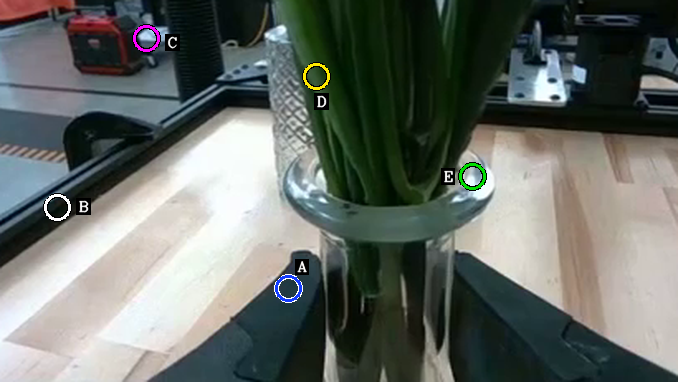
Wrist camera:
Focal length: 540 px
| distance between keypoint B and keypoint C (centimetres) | 363.2 |
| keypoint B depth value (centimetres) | 36.4 |
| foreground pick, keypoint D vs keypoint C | keypoint D |
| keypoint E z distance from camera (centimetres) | 8.6 |
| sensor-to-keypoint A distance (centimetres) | 8.7 |
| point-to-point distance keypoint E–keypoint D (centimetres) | 3.1 |
